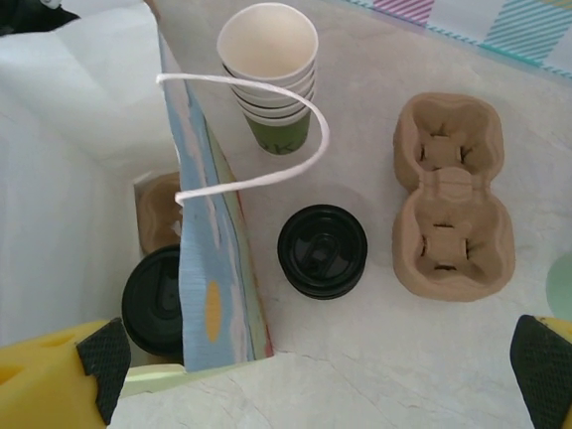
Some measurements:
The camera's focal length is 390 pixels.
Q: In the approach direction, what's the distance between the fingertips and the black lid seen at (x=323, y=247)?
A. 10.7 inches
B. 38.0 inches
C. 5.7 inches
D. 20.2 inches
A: A
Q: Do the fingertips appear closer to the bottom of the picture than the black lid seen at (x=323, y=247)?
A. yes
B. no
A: A
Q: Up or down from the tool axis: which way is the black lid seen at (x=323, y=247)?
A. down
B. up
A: A
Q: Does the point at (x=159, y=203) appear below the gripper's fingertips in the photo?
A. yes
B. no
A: B
